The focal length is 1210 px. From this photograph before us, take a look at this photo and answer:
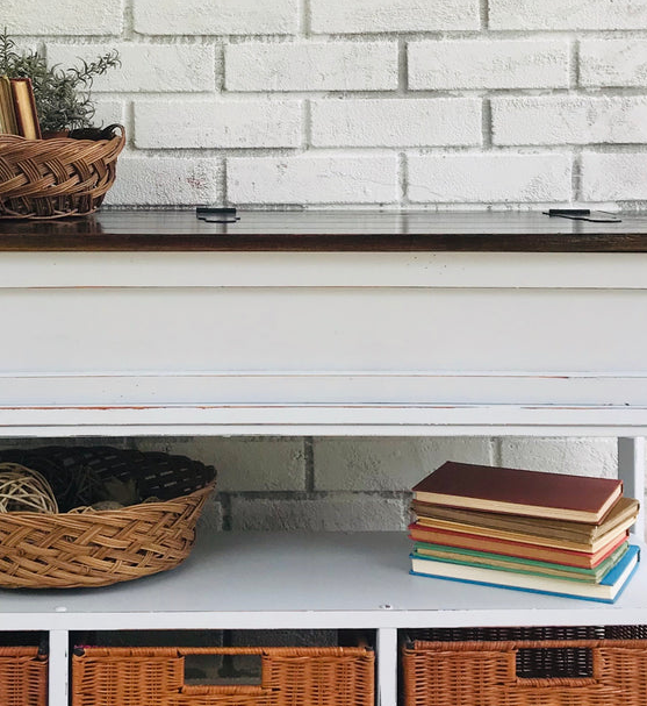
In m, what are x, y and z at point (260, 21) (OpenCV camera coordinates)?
(-0.11, -0.57, 2.07)

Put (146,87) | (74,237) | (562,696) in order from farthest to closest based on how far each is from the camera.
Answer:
(146,87), (562,696), (74,237)

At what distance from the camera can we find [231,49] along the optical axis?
2.07 meters

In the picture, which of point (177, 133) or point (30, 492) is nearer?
point (30, 492)

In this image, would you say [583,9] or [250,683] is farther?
[583,9]

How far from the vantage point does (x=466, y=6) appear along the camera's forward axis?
6.91 feet

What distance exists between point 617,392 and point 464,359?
8.3 inches

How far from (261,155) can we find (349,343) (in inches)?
24.0

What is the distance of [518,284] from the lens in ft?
5.21

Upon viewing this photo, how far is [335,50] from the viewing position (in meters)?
2.09

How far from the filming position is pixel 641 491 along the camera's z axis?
6.82 feet

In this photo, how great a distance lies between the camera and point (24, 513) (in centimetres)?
164

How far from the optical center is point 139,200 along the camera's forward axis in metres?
2.09

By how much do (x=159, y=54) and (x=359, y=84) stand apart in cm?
35

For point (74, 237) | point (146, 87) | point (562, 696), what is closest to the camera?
point (74, 237)

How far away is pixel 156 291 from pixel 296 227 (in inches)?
8.8

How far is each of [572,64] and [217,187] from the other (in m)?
0.65

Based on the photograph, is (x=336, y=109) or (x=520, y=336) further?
(x=336, y=109)

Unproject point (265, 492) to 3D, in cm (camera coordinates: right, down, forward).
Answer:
(-10, 25, 217)

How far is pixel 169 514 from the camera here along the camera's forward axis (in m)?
1.72

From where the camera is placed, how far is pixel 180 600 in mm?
1696

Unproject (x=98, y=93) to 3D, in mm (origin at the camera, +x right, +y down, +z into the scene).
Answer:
(-389, -448, 2053)

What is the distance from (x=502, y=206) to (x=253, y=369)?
728 millimetres
